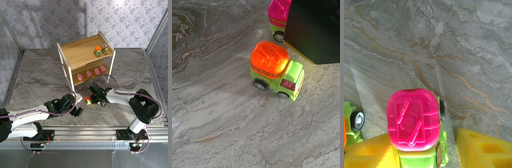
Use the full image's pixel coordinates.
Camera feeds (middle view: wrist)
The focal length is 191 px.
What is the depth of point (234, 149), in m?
0.163
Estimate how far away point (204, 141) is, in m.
0.164
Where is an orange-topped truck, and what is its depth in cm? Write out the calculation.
Location: (276, 72)
Edges: (270, 88), (284, 48)
Apparent size = √((284 - 270)² + (88 - 48)²) = 42 px
True size ≈ 3.6 cm
Depth = focal length · true size / apparent size = 191 · 3.6 / 42 = 16.4 cm
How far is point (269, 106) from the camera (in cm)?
17.5
